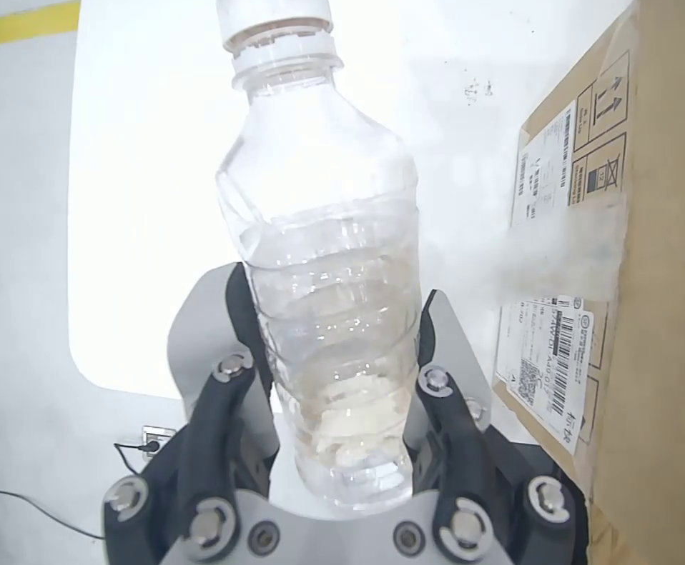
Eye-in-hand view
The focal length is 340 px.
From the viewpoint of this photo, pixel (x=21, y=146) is 102.9 cm away.
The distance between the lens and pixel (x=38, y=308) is 103.2 cm.
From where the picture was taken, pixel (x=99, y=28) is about 34.4 cm away.
